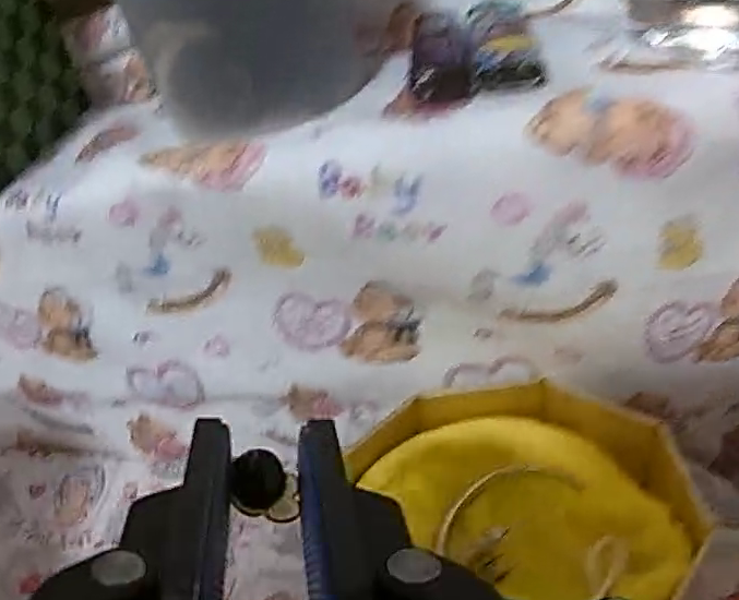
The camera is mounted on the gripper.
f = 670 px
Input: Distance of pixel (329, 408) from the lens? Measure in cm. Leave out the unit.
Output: 26
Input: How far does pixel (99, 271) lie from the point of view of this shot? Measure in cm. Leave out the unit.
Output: 24
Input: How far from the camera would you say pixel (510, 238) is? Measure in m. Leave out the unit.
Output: 0.20
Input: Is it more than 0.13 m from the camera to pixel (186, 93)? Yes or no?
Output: yes
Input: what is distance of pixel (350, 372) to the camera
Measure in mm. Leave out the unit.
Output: 249
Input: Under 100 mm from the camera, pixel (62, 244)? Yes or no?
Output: no
